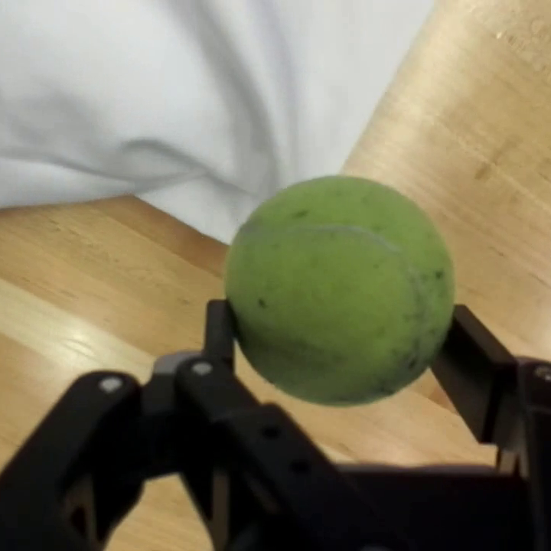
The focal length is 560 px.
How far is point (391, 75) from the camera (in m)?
0.235
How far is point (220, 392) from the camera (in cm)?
11.2
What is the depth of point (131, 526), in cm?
31.5
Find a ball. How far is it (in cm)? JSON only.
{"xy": [339, 291], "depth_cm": 14.2}
